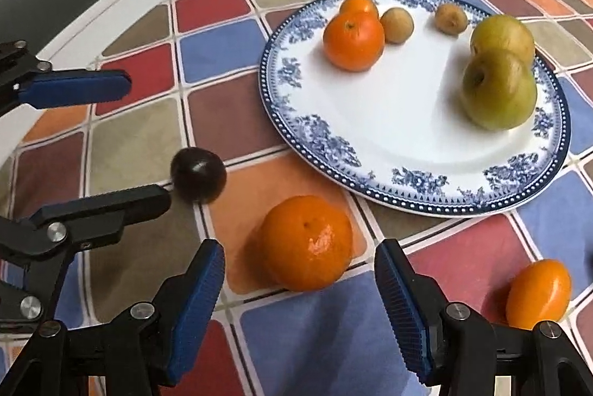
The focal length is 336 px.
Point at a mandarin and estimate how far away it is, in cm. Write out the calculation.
Pixel: (308, 240)
Endpoints: (277, 283), (333, 204)
Apparent size = sqrt((333 - 277)^2 + (283 - 204)^2) = 97 px
Physical size ≈ 3.9 cm
Depth = focal length * physical size / apparent size = 336 * 3.9 / 97 = 13.5 cm
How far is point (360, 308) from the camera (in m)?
0.136
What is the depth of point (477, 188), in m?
0.153
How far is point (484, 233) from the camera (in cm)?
15.0
